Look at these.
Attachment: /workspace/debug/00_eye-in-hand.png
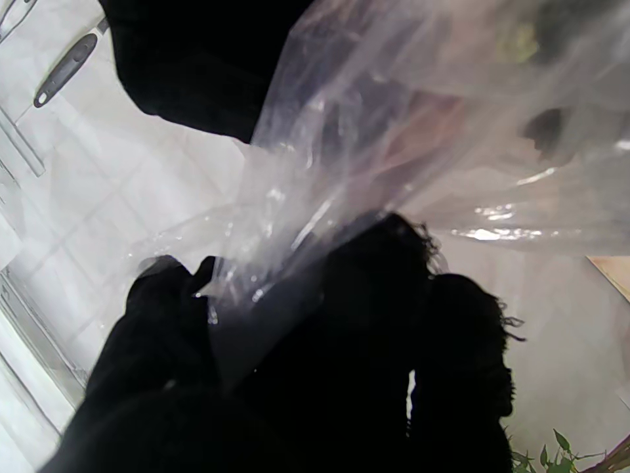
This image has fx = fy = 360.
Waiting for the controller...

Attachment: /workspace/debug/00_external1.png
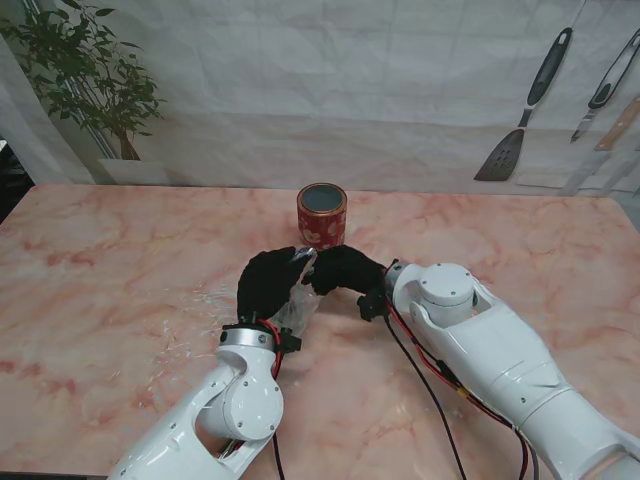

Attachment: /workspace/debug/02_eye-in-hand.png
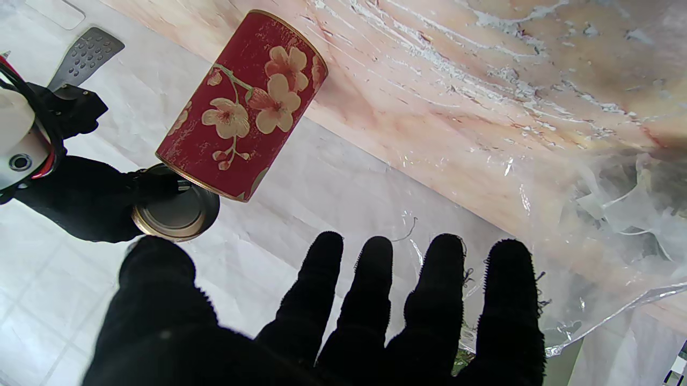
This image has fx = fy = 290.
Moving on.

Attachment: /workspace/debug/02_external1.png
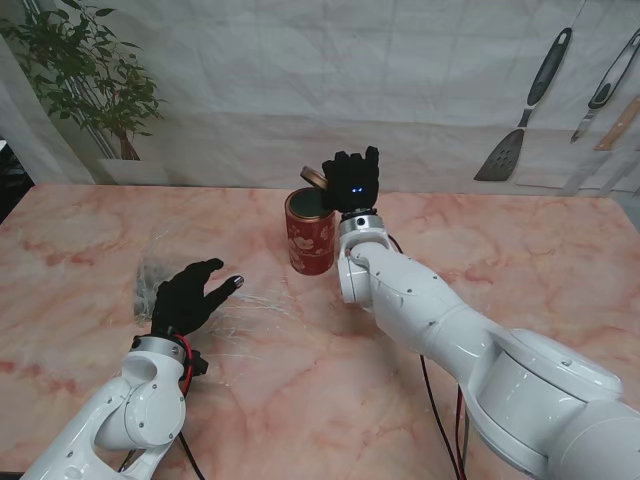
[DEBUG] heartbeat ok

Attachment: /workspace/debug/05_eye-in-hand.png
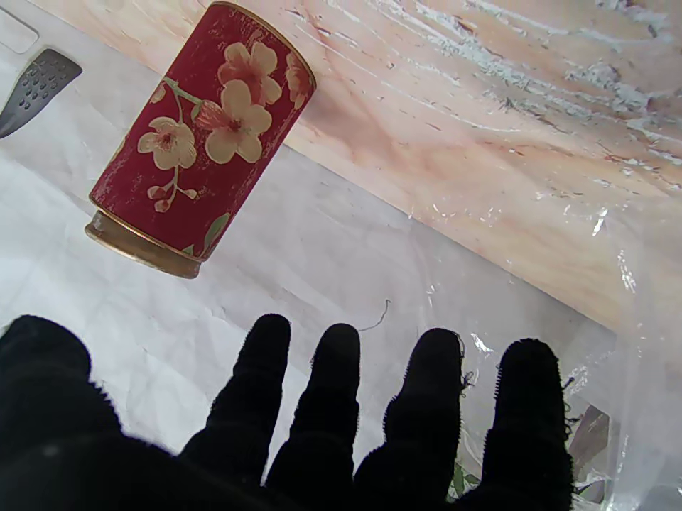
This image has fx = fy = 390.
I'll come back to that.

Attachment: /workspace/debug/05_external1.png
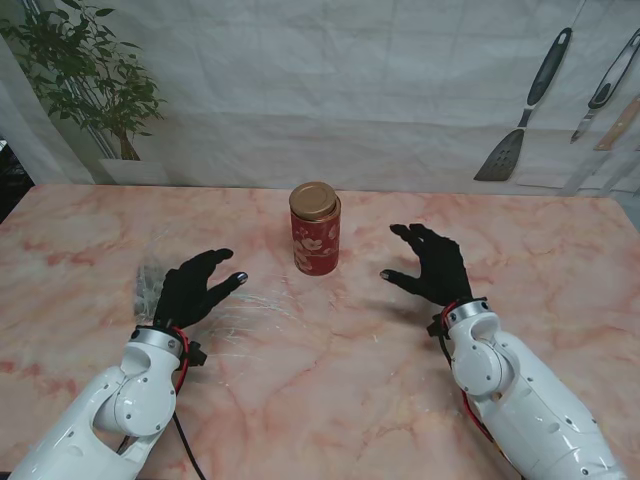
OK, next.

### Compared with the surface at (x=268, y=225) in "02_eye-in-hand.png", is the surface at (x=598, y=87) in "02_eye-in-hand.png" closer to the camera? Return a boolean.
true

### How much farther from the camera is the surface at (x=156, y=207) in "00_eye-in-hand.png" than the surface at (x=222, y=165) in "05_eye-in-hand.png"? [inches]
8.6 inches

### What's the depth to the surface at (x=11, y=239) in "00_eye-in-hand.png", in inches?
20.0 inches

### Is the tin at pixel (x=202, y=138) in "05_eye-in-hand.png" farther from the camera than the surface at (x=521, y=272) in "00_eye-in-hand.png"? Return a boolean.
false

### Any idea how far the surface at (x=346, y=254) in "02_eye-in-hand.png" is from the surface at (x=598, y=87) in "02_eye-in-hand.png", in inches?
16.1 inches

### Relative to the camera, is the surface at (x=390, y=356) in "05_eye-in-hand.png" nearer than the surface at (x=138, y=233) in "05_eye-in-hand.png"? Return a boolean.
false

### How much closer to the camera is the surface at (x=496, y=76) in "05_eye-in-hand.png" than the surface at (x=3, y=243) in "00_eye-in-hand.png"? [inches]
12.0 inches

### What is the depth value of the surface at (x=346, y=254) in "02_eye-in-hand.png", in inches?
20.2 inches

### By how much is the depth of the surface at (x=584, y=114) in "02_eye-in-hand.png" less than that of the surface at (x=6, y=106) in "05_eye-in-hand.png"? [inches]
14.0 inches

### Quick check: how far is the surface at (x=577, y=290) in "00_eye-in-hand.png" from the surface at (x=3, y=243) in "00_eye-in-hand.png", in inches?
32.2 inches

